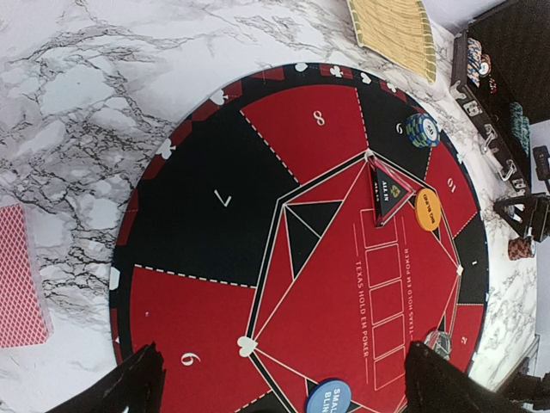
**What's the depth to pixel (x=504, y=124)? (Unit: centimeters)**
Somewhere near 44.6 cm.

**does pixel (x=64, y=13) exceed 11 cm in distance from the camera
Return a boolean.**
true

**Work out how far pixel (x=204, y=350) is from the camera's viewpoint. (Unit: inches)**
7.3 in.

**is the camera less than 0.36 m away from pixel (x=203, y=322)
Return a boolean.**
true

